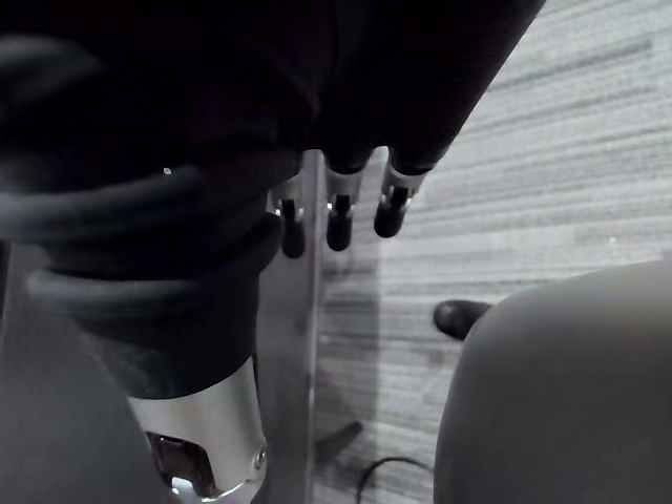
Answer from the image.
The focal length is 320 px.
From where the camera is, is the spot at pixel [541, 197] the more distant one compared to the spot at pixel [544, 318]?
Yes
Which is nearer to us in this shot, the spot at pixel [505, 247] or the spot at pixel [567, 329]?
The spot at pixel [567, 329]
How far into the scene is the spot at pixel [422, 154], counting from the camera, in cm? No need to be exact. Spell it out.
Eleven centimetres
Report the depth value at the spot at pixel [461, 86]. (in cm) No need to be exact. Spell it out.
Eight centimetres
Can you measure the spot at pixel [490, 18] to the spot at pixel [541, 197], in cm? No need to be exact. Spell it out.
Fifty-seven centimetres
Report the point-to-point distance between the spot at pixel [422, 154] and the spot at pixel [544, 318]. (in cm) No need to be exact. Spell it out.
Fourteen centimetres
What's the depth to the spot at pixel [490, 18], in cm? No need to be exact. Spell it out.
Six centimetres
